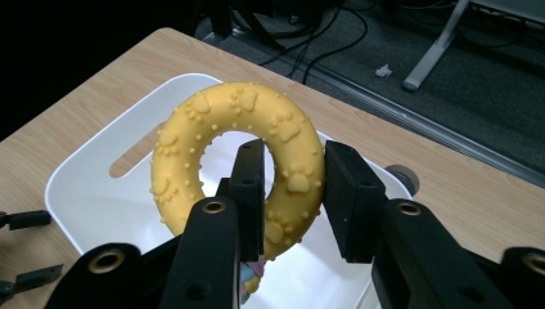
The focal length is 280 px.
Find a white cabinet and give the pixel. I don't see a white cabinet.
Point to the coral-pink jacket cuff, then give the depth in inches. I can't tell, because I don't see any coral-pink jacket cuff.
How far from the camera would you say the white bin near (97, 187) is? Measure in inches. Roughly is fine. Somewhere near 11 inches.
